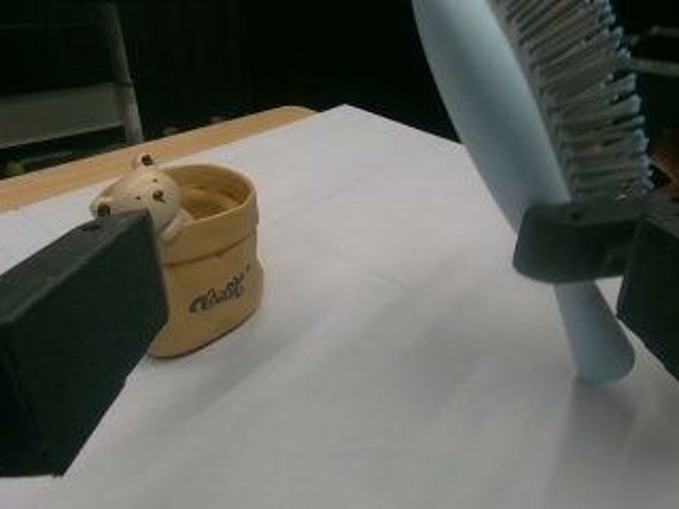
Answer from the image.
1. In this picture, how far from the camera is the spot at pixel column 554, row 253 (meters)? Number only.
0.115
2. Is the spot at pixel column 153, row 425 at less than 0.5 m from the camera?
yes
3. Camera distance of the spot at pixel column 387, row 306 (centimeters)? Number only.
29.4
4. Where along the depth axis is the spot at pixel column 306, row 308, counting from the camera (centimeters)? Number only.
28.8
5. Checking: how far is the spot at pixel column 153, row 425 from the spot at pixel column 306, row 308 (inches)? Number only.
4.2
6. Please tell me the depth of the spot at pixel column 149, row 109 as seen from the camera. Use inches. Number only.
84.0
